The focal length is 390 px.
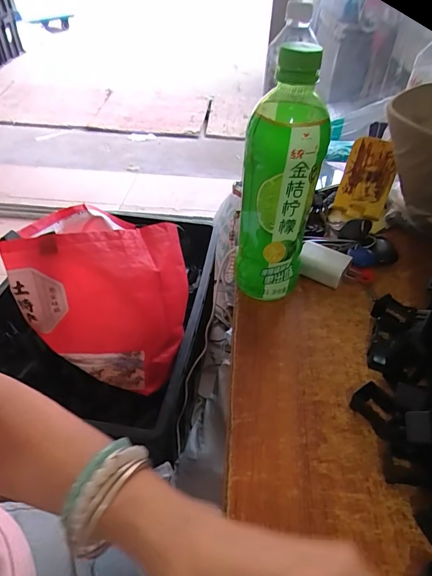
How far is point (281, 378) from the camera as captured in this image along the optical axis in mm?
323

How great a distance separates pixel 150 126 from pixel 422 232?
2.192m

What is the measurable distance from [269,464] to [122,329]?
42.2cm

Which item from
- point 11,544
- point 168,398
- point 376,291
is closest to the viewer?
point 11,544

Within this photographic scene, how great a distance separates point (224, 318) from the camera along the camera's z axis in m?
1.200

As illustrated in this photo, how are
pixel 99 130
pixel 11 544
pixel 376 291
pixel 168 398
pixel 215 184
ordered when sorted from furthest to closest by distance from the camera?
pixel 99 130 → pixel 215 184 → pixel 168 398 → pixel 376 291 → pixel 11 544

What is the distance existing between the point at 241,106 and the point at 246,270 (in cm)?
232.1

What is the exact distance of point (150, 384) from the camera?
0.661 metres

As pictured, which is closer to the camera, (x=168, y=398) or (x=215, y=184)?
(x=168, y=398)

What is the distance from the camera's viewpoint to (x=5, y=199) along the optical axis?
5.426 feet

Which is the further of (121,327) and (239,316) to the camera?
(121,327)

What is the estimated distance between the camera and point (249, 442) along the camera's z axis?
282 mm

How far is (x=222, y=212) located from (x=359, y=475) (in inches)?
43.04

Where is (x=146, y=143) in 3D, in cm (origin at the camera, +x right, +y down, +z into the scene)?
(-40.2, -83.7, 228.1)

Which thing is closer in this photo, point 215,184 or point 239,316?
point 239,316

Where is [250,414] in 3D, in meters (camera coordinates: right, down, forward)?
(0.026, 0.096, 0.299)

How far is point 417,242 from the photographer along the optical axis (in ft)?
1.489

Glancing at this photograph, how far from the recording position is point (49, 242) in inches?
22.66

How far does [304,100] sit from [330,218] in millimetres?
215

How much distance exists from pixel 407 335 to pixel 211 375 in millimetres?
771

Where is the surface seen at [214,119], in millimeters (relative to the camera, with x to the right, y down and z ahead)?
(-8, -1124, 2624)

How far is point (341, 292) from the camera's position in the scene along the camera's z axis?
1.316 feet

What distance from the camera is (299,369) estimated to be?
1.084 ft
